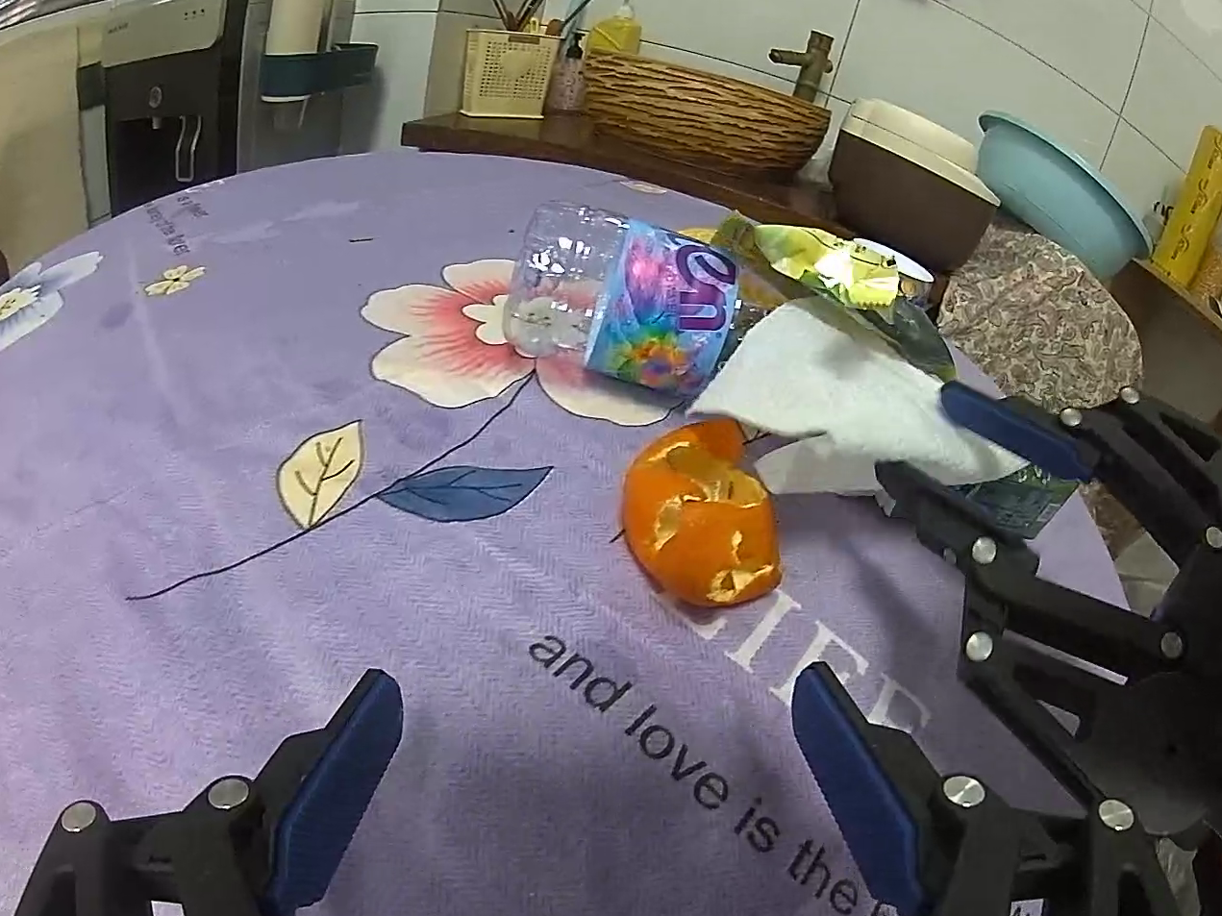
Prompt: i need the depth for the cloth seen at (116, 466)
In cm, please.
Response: About 16 centimetres from the camera.

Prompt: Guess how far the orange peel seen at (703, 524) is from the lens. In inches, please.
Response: It's roughly 7 inches from the lens.

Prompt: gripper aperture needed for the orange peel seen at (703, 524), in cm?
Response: Approximately 5 centimetres.

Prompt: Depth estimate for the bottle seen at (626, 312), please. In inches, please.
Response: Looks like 8 inches.

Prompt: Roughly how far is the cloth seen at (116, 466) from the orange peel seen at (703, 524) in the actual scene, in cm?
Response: My estimate is 21 centimetres.

